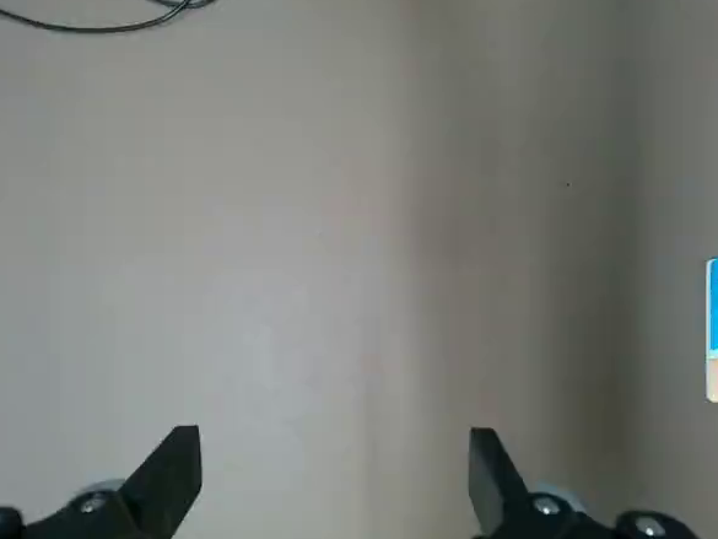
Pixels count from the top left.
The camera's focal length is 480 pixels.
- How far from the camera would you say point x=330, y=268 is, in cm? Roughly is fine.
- Looks like 58 centimeters.
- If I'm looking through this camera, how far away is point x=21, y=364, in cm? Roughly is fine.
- Roughly 59 centimeters from the viewpoint.
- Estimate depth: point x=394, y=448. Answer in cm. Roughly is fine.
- 59 centimeters from the camera.
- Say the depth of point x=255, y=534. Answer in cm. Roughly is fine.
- 60 centimeters or so.
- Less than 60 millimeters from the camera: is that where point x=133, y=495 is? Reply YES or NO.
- NO.
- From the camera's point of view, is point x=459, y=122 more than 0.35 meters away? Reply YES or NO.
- YES.
